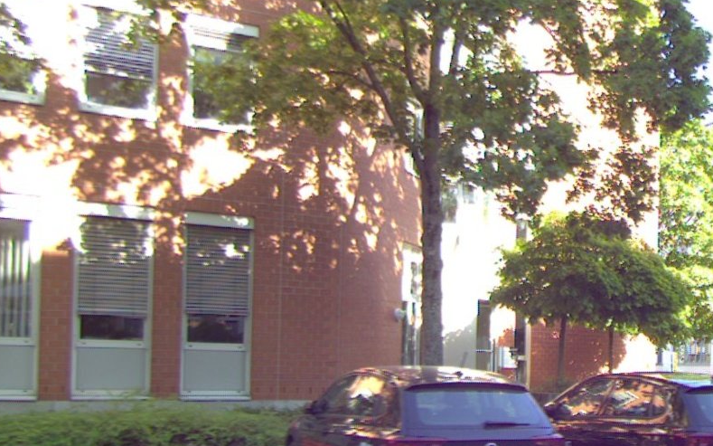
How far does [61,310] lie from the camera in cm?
1688

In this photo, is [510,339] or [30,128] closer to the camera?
[30,128]

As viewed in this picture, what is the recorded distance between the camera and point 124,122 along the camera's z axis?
1761 cm

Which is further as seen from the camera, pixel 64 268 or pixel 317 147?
pixel 317 147

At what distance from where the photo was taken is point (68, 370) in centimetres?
1697

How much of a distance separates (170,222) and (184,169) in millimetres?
966

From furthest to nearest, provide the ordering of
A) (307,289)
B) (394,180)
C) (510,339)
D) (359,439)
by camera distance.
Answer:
(510,339)
(394,180)
(307,289)
(359,439)

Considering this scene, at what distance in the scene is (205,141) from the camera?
17930 millimetres

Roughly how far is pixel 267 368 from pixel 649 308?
7624mm

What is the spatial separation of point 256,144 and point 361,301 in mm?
3514

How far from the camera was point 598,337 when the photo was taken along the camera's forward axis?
86.2 ft

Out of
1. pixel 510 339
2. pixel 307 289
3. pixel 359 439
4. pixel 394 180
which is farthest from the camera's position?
pixel 510 339

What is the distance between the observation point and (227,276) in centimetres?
1792

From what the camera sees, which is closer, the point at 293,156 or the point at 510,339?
the point at 293,156

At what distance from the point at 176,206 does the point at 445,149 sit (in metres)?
8.06

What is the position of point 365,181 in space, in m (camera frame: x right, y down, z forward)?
(0.23, -0.81, 19.00)

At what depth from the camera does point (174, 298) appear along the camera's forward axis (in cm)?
1744

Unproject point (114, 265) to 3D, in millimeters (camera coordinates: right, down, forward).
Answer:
(-4195, 798, 17360)

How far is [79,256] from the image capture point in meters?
17.2

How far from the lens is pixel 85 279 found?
1720 cm

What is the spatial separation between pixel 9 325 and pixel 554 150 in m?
10.4

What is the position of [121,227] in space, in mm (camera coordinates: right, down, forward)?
(-4052, 152, 17444)

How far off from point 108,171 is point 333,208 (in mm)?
4023
